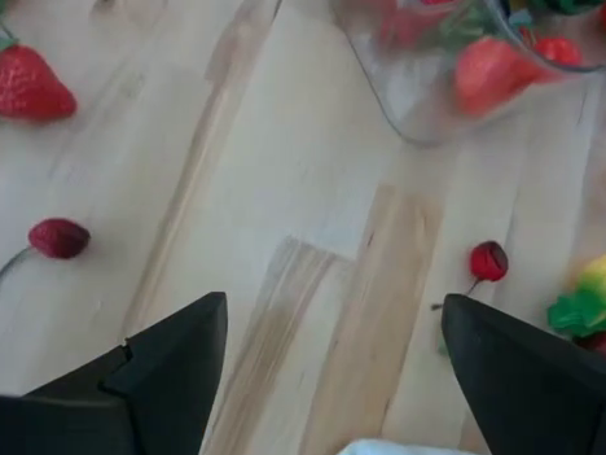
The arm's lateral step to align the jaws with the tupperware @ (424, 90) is 66 mm to the right.
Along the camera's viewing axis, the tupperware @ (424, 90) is 256 mm out.
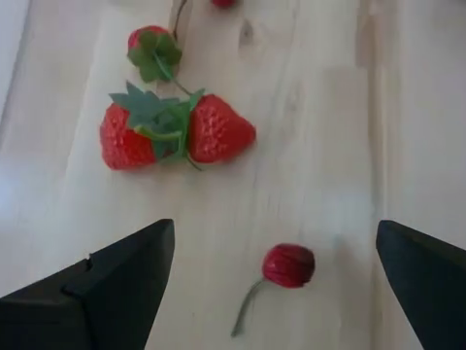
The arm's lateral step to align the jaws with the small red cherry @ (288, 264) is 7 mm to the right.
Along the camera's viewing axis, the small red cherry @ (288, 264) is 134 mm out.
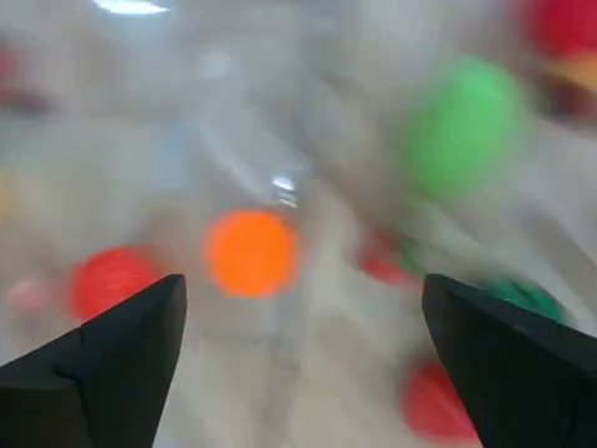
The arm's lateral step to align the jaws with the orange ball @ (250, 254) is 26 mm to the left.
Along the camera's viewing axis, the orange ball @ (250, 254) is 228 mm out.
